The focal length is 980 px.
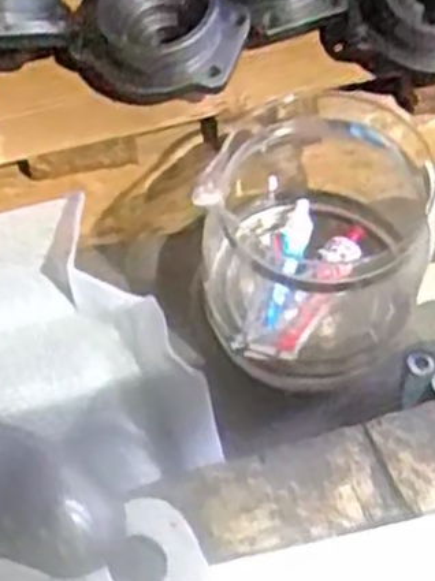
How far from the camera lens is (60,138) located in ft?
2.339

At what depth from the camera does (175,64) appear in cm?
68.7

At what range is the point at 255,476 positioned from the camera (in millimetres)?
409

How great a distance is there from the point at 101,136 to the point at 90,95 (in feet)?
0.142

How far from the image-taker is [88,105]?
2.413ft

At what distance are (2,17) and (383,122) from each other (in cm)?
27.9

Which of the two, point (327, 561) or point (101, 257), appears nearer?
point (327, 561)

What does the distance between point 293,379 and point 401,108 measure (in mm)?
219

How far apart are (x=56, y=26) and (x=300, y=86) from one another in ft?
0.589

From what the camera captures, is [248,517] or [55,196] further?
[55,196]

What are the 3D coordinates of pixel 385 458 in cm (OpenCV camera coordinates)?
(7.2, 7.2, 41.9)

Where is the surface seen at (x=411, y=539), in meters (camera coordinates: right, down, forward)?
(0.077, 0.099, 0.385)

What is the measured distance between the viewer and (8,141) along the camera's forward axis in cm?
70.2

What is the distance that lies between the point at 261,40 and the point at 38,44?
0.159 meters

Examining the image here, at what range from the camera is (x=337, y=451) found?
16.50 inches

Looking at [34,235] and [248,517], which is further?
[34,235]

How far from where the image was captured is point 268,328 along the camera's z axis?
68.8 centimetres

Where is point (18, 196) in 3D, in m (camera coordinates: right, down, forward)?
(-0.148, -0.069, 0.734)

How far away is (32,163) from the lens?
0.714 metres

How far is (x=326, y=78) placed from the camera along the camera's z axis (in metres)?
0.748

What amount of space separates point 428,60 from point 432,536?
1.416 feet
